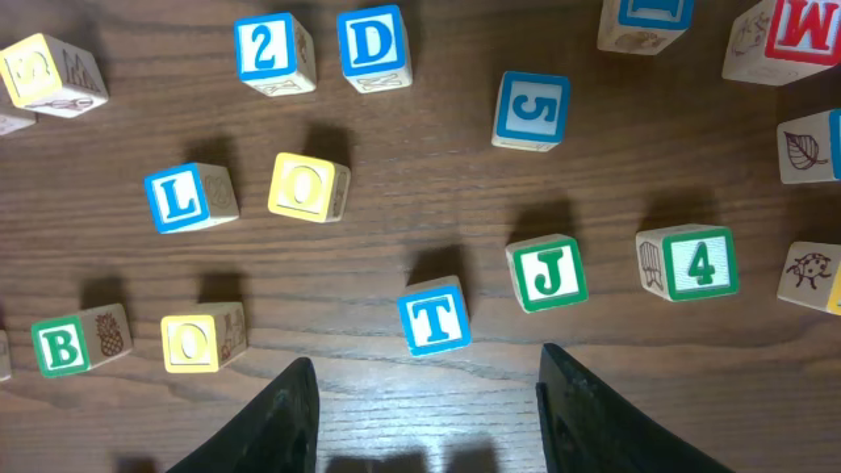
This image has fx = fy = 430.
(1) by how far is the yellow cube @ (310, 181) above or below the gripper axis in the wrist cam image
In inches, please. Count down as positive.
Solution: -0.3
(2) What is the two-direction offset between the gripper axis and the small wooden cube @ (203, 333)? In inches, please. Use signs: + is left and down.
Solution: (4.3, 2.5)
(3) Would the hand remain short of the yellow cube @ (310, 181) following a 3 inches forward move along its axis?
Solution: yes
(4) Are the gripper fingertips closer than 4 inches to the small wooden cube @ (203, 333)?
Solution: no
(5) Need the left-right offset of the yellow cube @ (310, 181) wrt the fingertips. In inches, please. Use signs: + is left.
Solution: 2.0
